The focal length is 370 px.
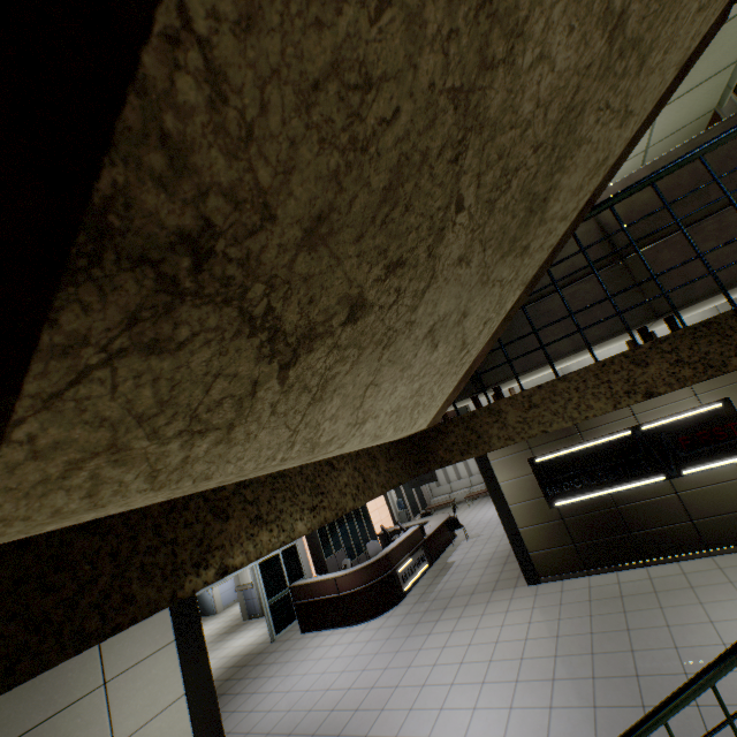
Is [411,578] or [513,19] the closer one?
[513,19]

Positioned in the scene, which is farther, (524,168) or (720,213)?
(720,213)

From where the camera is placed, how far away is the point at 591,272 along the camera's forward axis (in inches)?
103

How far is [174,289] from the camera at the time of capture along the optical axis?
2.19 ft

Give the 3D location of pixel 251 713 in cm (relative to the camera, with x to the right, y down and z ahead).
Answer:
(-215, 635, 679)

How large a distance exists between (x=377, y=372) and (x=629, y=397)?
161 centimetres

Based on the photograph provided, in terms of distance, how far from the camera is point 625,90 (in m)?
1.63

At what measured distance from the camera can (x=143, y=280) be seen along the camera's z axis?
619 millimetres

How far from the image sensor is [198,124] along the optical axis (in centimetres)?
54

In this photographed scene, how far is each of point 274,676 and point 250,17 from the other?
10404 millimetres

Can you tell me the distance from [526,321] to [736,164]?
1.47 metres

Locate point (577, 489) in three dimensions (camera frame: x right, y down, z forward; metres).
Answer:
(4.21, 2.45, 7.43)

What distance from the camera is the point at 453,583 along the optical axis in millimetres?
9406

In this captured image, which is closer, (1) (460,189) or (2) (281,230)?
(2) (281,230)

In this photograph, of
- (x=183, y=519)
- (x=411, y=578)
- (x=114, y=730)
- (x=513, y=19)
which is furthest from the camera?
(x=411, y=578)

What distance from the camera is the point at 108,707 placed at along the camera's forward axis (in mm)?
3174

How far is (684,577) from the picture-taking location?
20.0ft

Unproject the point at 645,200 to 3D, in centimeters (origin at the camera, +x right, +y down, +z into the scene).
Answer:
(183, -111, 244)

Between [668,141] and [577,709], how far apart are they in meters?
8.63

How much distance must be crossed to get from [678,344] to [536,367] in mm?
836

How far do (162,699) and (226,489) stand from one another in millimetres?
3688

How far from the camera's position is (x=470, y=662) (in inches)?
233

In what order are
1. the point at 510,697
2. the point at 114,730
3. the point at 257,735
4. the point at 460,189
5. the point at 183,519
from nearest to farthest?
the point at 460,189 → the point at 183,519 → the point at 114,730 → the point at 510,697 → the point at 257,735
